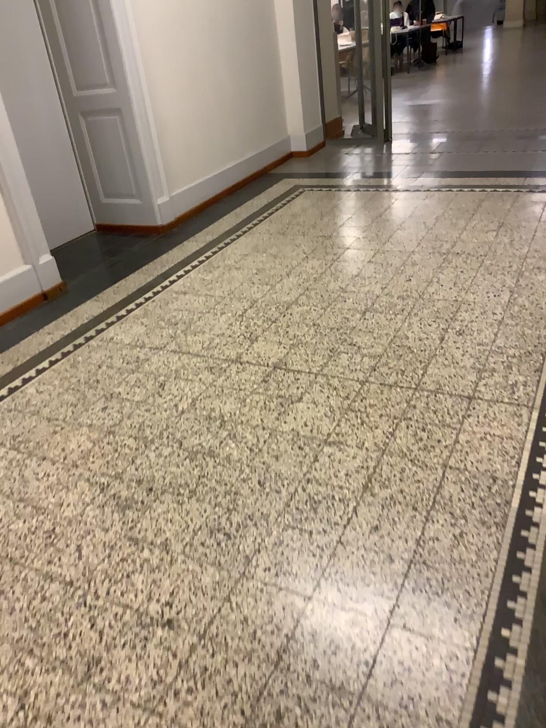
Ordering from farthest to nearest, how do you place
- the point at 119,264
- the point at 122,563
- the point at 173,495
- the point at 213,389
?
the point at 119,264 > the point at 213,389 > the point at 173,495 > the point at 122,563

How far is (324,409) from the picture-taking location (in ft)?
7.41

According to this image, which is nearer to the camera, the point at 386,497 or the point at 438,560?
the point at 438,560

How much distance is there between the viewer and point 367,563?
1610 millimetres

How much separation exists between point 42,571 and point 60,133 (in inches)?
140

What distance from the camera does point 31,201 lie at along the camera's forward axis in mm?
4008

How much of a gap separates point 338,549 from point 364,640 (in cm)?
29

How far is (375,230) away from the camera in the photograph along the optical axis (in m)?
4.00

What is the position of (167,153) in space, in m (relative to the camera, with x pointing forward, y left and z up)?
(4.48, 0.77, 1.50)

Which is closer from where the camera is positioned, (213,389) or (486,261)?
(213,389)

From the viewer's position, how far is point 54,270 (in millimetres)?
3674

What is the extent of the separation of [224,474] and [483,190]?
3.49 meters

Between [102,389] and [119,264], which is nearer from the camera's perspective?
[102,389]

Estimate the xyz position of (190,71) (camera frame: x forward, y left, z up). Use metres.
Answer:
(4.64, 0.62, 2.19)

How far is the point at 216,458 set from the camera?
6.83ft

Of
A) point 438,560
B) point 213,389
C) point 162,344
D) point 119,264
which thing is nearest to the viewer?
point 438,560

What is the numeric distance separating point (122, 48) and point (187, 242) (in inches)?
51.9

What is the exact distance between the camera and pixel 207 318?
10.1 ft

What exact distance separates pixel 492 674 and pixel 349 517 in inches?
22.1

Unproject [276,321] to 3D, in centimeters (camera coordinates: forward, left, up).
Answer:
(297, -2, 17)

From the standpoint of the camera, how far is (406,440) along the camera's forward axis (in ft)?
6.70

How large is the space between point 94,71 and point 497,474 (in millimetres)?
3718

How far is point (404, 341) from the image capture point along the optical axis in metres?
2.65
